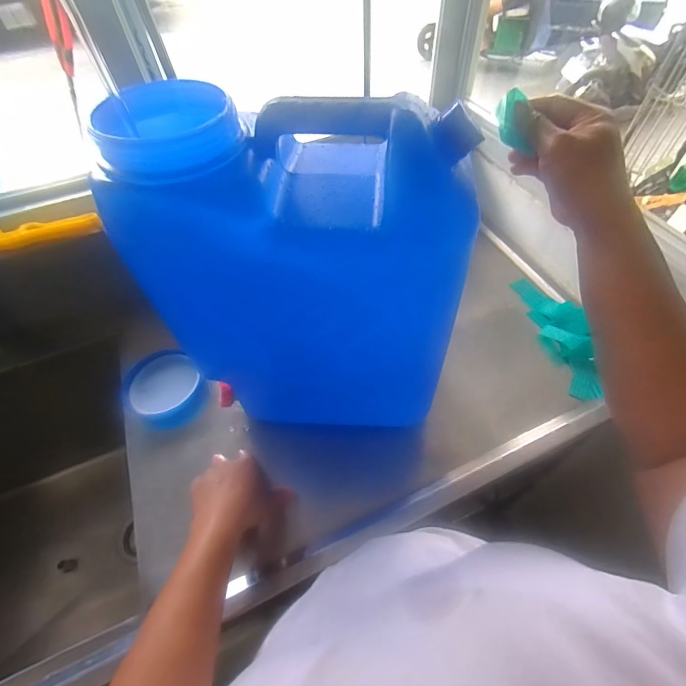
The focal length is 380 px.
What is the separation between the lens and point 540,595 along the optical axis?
200mm

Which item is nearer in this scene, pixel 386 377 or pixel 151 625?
pixel 151 625

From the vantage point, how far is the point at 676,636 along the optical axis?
0.172 meters

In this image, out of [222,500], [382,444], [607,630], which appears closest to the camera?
[607,630]

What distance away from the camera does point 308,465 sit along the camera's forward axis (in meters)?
0.606

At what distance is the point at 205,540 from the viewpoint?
394 mm

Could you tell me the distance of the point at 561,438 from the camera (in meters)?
0.542

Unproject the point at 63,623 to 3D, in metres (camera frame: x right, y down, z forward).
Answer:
(-0.570, 0.572, 0.827)

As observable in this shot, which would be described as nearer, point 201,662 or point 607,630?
point 607,630

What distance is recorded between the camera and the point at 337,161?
0.366 metres

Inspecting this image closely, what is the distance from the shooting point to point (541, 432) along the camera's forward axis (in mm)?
560

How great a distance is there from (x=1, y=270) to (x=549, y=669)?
2.849 ft

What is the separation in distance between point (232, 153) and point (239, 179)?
3.1 centimetres

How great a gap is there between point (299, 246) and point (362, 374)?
0.183 meters

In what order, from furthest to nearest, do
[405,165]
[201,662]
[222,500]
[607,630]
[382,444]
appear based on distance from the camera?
[382,444] > [222,500] > [201,662] > [405,165] > [607,630]

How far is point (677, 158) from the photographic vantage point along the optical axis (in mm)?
1788

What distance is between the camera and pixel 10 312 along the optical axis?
721 mm

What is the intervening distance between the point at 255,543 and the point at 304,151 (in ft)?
1.732

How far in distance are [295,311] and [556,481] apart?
0.859 meters

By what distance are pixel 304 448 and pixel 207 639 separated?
0.938ft

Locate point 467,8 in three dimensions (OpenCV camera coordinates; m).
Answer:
(0.222, -0.598, 0.660)

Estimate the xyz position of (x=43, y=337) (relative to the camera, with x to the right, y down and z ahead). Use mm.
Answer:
(-606, -12, 804)
